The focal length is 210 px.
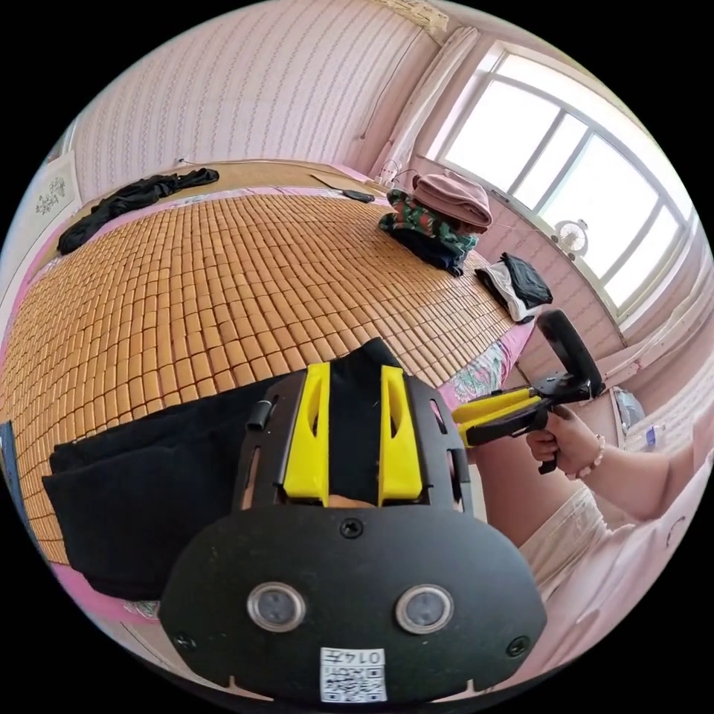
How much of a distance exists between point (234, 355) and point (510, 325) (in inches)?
39.35

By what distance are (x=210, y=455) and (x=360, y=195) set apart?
4.838 feet

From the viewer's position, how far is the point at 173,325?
0.300 metres

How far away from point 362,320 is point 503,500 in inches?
20.36

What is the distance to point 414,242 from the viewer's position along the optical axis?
2.578 ft

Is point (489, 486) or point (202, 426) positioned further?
point (489, 486)

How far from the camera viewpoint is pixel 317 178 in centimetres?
113.2

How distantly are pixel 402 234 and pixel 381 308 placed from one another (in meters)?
0.529

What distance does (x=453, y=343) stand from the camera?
21.14 inches

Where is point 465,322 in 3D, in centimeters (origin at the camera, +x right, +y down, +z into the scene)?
(33.7, -13.2, 62.4)

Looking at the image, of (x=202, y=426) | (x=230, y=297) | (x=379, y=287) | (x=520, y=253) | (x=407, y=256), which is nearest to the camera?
(x=202, y=426)

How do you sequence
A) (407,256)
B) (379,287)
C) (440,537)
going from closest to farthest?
(440,537) → (379,287) → (407,256)

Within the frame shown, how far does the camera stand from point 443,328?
55.9 centimetres

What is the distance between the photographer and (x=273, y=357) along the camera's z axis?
1.123ft

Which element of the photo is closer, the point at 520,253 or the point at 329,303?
the point at 329,303

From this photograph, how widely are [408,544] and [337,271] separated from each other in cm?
59.4

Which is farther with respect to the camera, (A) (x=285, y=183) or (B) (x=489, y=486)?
(A) (x=285, y=183)

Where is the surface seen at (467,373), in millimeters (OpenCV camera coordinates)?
(273, 27, 499)

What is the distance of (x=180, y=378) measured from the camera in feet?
0.855

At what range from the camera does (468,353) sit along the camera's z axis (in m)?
0.539

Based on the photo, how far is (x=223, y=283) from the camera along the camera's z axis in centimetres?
39.3

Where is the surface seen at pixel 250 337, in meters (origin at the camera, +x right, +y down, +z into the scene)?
(-0.200, -0.047, 0.346)

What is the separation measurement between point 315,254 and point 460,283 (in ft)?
1.957
